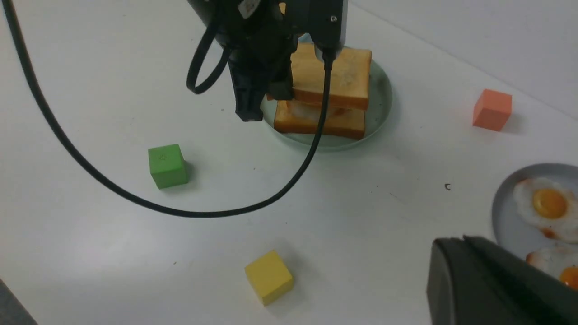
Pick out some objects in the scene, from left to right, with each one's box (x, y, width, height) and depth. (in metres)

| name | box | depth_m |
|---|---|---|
| green cube | [149, 144, 39, 45] | 0.459 |
| yellow cube | [245, 250, 49, 56] | 0.397 |
| gray plate | [261, 35, 132, 116] | 0.561 |
| bread slice | [274, 101, 91, 38] | 0.520 |
| bread slice | [291, 43, 81, 68] | 0.484 |
| orange cube | [473, 89, 40, 42] | 0.514 |
| gray plate | [492, 163, 86, 96] | 0.460 |
| fried egg | [513, 178, 65, 65] | 0.472 |
| fried egg | [526, 246, 52, 44] | 0.437 |

